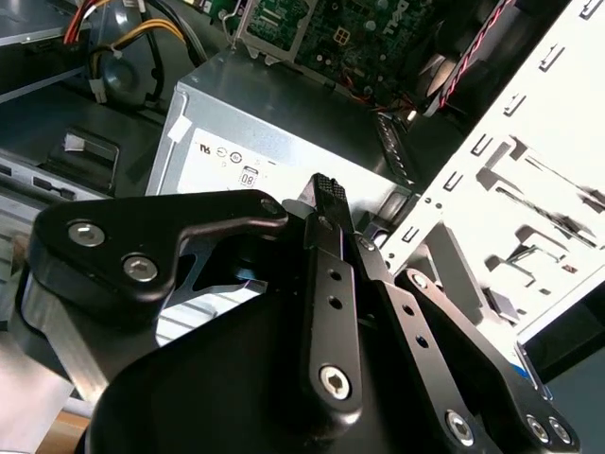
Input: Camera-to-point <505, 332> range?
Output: 295 millimetres
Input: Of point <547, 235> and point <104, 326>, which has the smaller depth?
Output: point <104, 326>
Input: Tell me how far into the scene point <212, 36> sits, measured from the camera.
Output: 309 millimetres
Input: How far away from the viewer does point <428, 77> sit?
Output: 235 millimetres
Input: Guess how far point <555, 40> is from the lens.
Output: 155 millimetres
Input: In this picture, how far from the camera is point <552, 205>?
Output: 387 millimetres
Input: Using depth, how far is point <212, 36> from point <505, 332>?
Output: 339 millimetres
